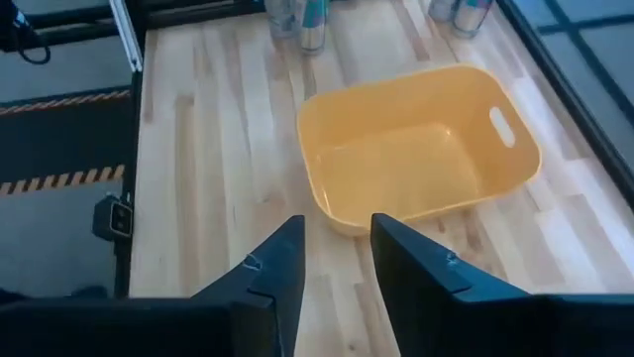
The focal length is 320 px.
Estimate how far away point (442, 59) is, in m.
0.599
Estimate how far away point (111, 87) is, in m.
1.661
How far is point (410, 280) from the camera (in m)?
0.075
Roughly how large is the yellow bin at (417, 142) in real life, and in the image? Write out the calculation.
Physical size ~ 29.1 cm
Opposite edges: (308, 173), (519, 116)
Size in the image = sqrt((519 - 308)**2 + (173 - 116)**2) = 219 px
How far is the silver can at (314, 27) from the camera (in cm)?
56.6
